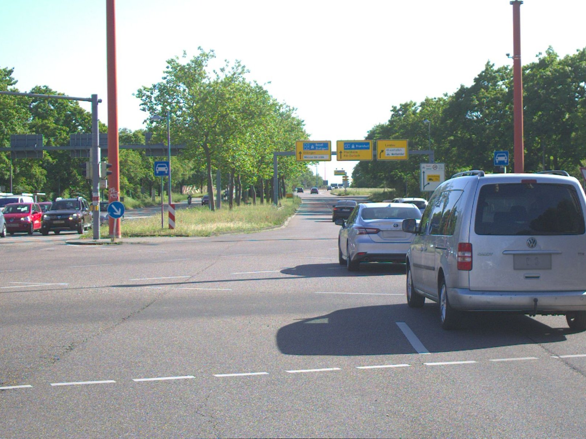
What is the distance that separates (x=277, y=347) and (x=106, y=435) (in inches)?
194

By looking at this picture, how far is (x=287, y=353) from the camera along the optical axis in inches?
495

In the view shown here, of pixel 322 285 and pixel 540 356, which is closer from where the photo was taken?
pixel 540 356

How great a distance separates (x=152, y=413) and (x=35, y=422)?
34.6 inches

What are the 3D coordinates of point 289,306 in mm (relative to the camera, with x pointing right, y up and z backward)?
(-51, -1235, -17888)

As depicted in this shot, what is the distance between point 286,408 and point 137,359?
3.02 meters

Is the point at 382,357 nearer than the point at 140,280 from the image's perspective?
Yes

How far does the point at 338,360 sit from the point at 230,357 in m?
1.07

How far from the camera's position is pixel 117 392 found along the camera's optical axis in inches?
403

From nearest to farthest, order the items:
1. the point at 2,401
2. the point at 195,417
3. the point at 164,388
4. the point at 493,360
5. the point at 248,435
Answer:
the point at 248,435, the point at 195,417, the point at 2,401, the point at 164,388, the point at 493,360

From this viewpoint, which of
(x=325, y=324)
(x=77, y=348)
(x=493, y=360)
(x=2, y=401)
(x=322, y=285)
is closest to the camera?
(x=2, y=401)

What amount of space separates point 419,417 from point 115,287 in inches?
501

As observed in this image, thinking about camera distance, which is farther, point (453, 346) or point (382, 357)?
point (453, 346)

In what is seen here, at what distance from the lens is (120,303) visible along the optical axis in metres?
18.3

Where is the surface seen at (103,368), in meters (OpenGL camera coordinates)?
(-1.76, -1.37, -11.61)

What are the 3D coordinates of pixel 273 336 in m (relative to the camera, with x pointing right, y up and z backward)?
(-0.22, -1.30, -14.09)

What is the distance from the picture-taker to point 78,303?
59.9 feet

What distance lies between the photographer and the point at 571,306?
1334cm

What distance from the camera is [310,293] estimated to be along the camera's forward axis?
795 inches

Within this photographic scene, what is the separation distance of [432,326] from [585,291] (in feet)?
7.71

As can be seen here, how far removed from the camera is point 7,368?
1147 centimetres

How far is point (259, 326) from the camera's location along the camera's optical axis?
49.7ft

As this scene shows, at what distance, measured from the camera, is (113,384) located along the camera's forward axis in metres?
10.7
